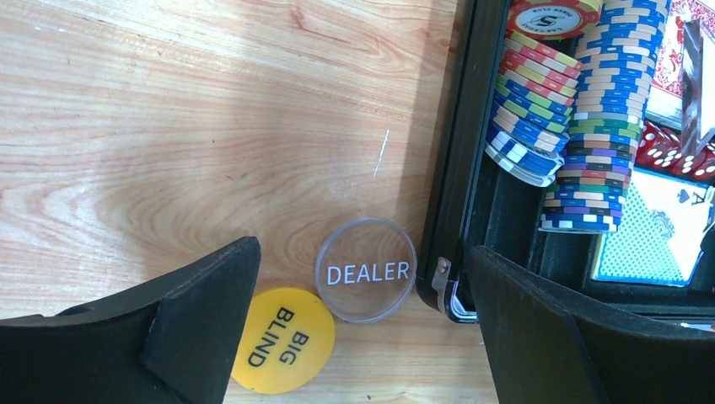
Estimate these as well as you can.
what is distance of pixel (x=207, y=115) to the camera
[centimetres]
14.0 centimetres.
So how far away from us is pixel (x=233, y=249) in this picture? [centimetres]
12.9 centimetres, roughly.
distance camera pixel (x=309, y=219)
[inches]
Pixel (x=309, y=219) sits about 6.3 inches away.
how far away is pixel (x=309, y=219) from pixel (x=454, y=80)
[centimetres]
approx 9.3 centimetres
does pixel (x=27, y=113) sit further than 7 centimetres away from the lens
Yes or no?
yes
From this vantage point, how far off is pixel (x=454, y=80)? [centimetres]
17.0 centimetres, roughly.
